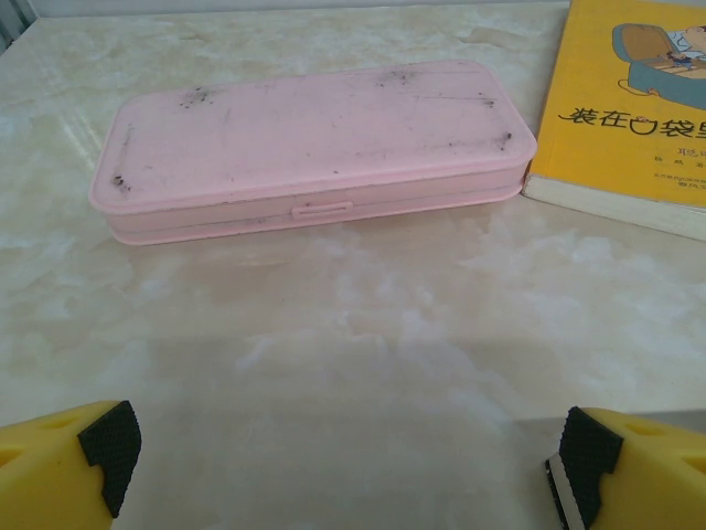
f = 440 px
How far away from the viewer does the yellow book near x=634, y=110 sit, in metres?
Around 0.23m

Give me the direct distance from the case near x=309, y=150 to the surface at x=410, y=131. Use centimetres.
Around 5cm

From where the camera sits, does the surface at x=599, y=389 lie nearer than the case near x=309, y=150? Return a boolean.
True

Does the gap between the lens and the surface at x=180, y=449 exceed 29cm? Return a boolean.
False

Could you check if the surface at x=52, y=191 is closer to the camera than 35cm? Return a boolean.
True

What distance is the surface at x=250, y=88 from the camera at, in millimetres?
Around 230mm

